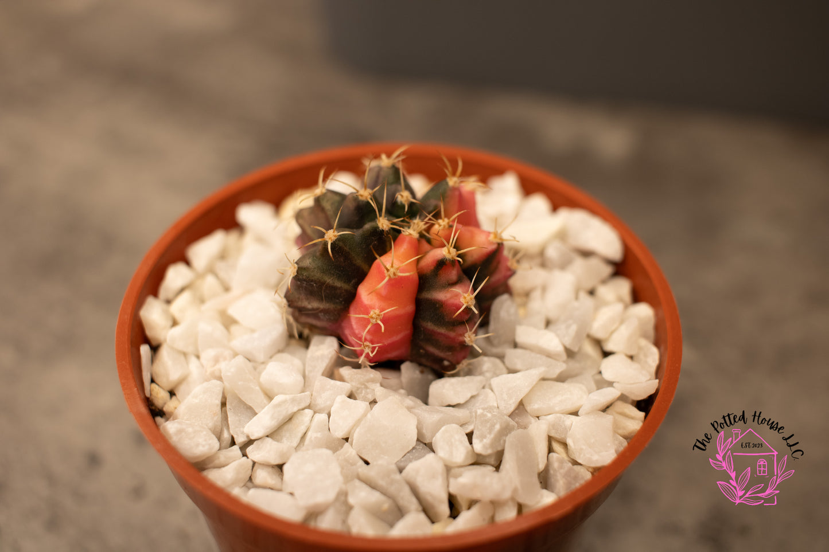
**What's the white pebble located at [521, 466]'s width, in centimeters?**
0.5

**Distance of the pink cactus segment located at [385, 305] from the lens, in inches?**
5.7

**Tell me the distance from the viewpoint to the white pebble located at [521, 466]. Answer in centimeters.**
14.2

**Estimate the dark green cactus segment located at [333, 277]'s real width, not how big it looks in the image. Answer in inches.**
0.4

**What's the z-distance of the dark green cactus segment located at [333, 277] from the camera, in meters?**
0.148

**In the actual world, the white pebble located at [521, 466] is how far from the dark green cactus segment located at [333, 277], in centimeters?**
3.8

